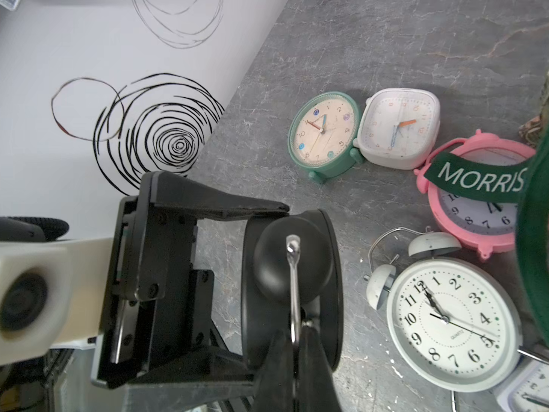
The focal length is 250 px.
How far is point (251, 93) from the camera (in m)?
0.577
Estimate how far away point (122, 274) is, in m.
0.141
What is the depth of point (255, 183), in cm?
48.9
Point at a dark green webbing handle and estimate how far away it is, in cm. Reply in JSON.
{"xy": [481, 180], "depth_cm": 24.4}
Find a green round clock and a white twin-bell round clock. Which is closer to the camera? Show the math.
Green round clock: at (325, 133), depth: about 39.2 cm
White twin-bell round clock: at (448, 321), depth: about 23.1 cm
Comparison: 23.1 < 39.2
Closer: white twin-bell round clock
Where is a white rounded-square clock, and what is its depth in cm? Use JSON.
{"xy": [400, 127], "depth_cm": 31.9}
